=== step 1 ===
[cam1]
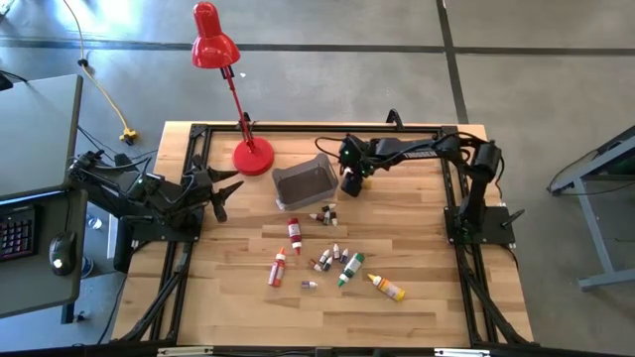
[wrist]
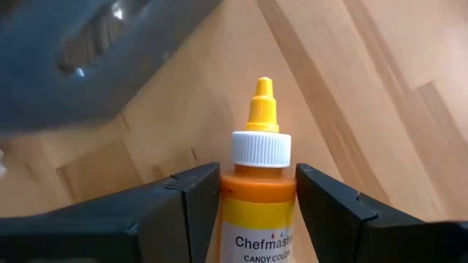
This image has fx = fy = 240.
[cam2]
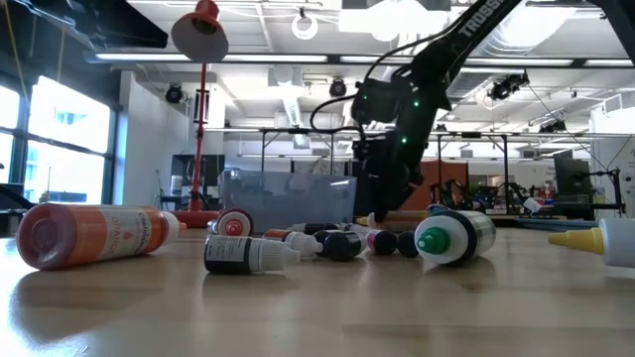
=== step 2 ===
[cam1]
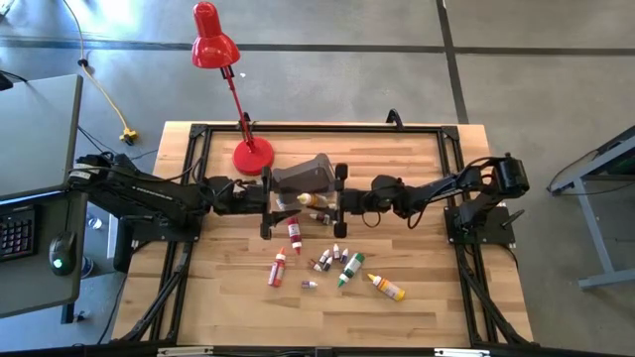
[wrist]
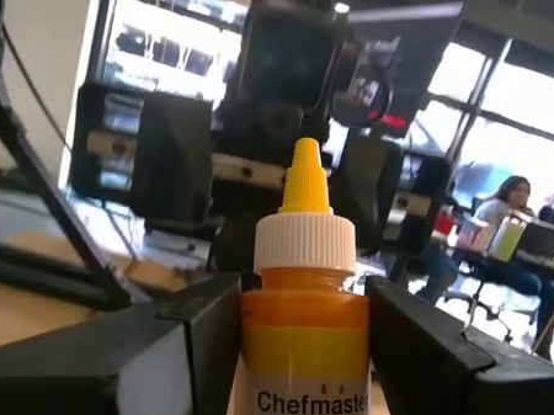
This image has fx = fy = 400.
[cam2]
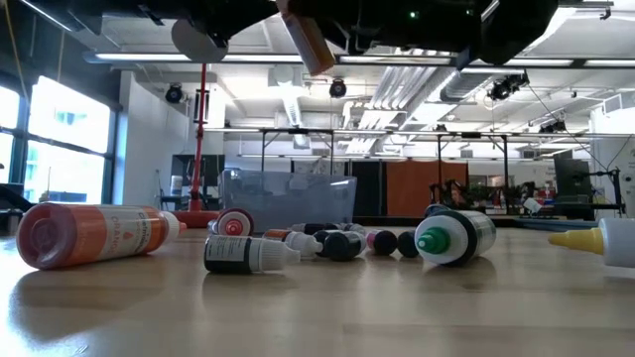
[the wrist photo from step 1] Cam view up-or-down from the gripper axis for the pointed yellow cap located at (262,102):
up
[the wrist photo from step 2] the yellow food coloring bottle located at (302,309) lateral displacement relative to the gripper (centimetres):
left: 0.3
